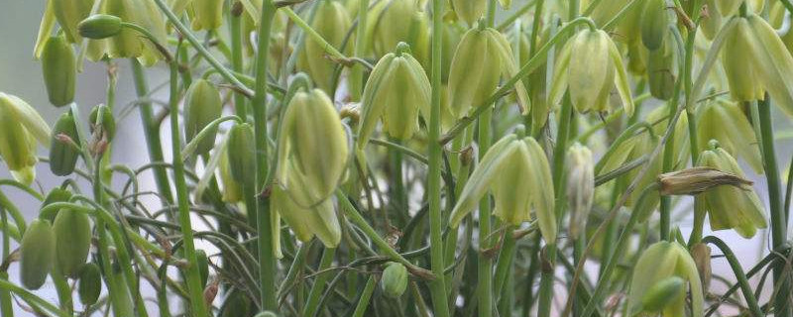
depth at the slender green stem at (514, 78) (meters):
0.317
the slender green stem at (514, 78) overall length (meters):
0.038
